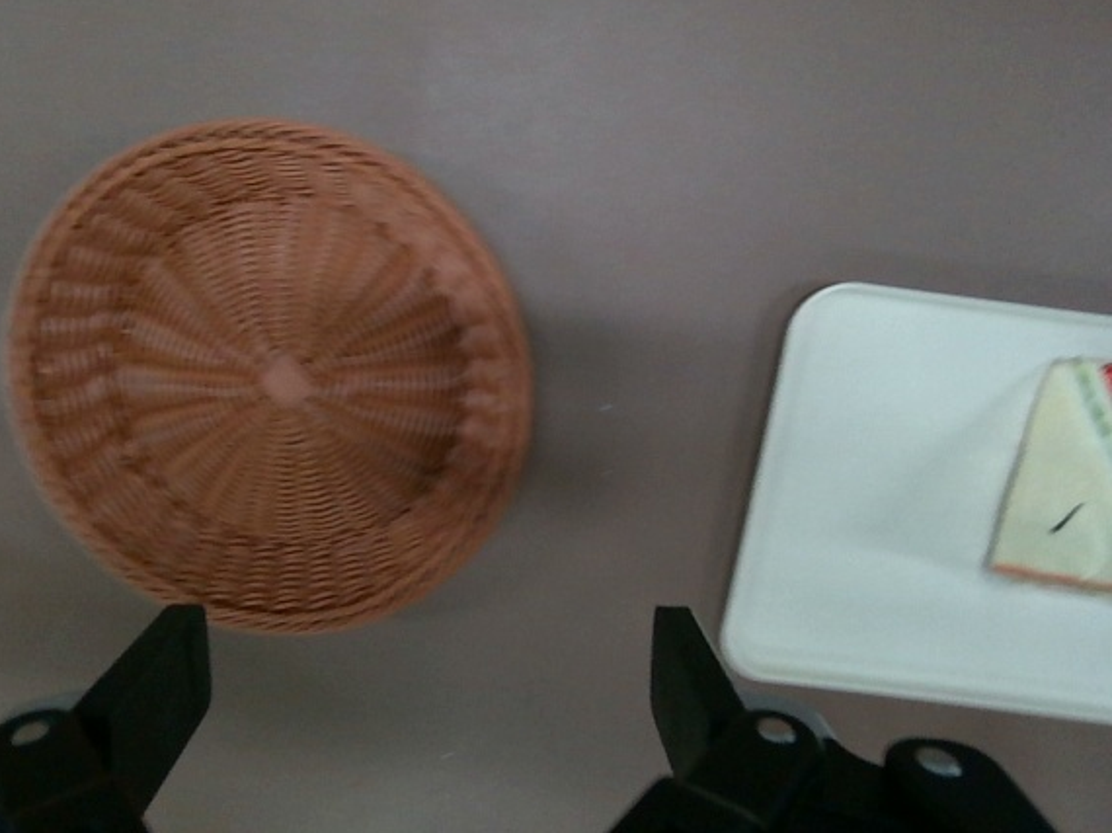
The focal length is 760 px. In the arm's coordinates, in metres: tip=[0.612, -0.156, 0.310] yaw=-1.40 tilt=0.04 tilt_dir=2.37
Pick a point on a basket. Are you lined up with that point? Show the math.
Basket: pixel (268, 359)
Where the gripper would land: (484, 375)
Error right in the image ≈ -0.133 m
Error up in the image ≈ 0.006 m
Image right, in the arm's axes = (cos(yaw), sin(yaw)) = (cos(-1.40), sin(-1.40)) = (0.170, -0.985)
Image up, in the arm's axes = (-sin(yaw), cos(yaw)) = (0.985, 0.170)
Move = error right × image right + error up × image up = -0.133 × (0.170, -0.985) + 0.006 × (0.985, 0.170) = (-0.017, 0.132) m
New position = tip + move = (0.612, -0.156) + (-0.017, 0.132) = (0.595, -0.024) m
Distance to move = √((-0.017)² + 0.132²) = 0.133 m
Lined up (within 0.02 m)? 0.133 ≥ 0.02, so no
